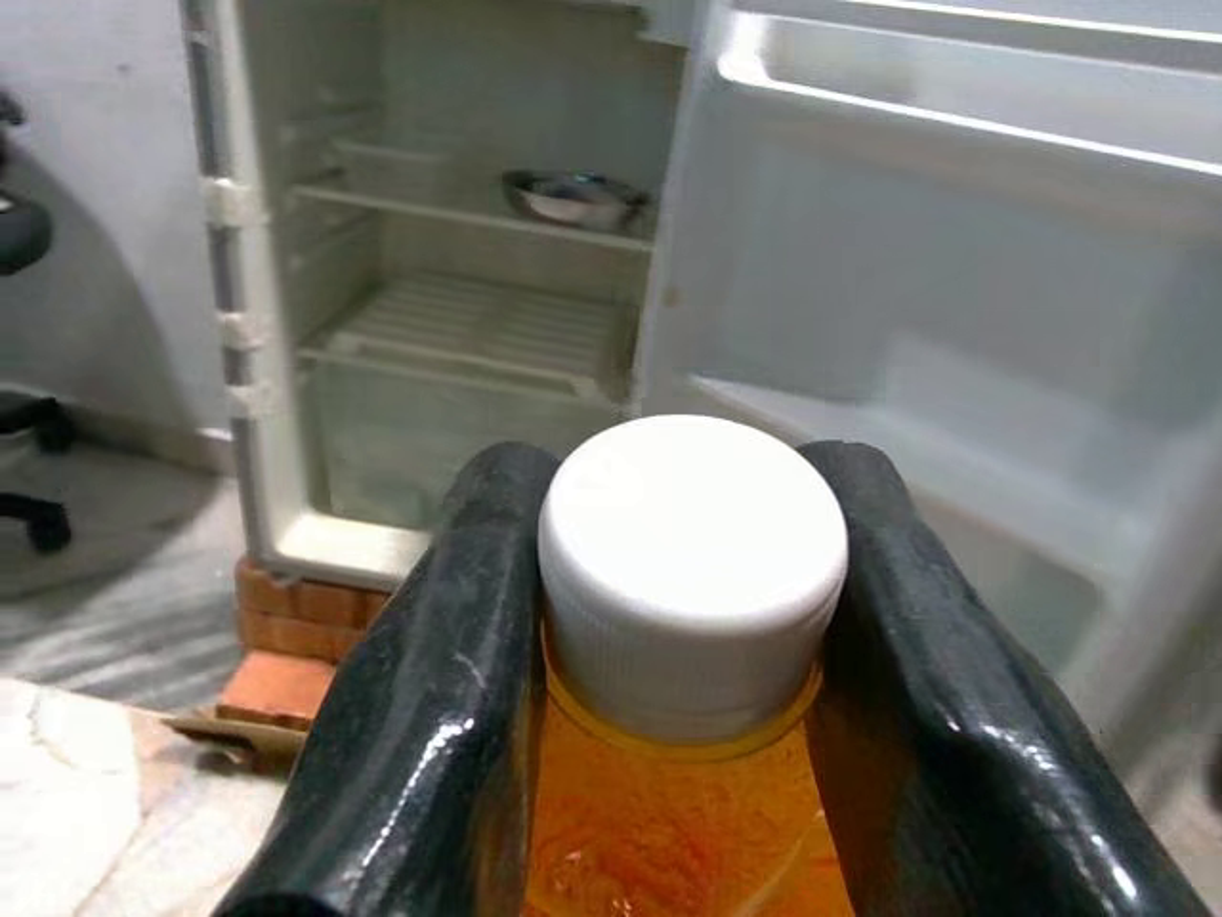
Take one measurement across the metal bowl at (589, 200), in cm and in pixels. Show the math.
Real size: about 14.4 cm
Edge pixels: (503, 188), (641, 208)
Apparent size = sqrt((641 - 503)^2 + (208 - 188)^2) = 139 px
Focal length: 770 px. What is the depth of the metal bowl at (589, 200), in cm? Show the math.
Depth = focal length * real size / apparent size = 770 * 14.4 / 139 = 79.8 cm
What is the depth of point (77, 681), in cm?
98.8
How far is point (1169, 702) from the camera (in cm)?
44.8
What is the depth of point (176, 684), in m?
1.003
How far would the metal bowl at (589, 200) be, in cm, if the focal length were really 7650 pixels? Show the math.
Depth = focal length * real size / apparent size = 7650 * 14.4 / 139 = 792.5 cm
